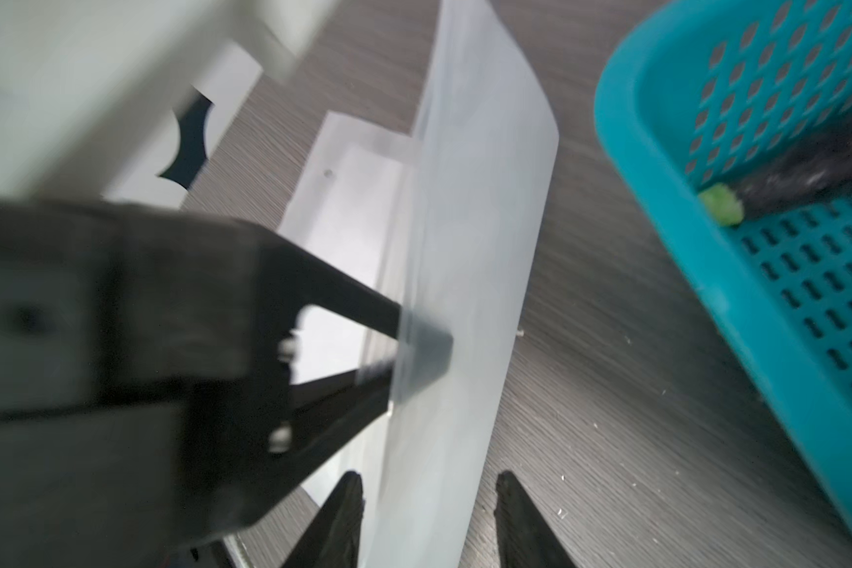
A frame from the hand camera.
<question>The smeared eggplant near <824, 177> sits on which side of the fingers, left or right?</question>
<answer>right</answer>
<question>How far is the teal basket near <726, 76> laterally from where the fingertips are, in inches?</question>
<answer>right by 4.4 in</answer>
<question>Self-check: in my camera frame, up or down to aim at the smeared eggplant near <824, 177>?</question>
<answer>up</answer>
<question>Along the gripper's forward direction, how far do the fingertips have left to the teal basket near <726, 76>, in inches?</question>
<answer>roughly 3.5 in</answer>
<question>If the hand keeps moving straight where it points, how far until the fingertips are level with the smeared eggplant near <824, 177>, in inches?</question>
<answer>roughly 3.7 in</answer>
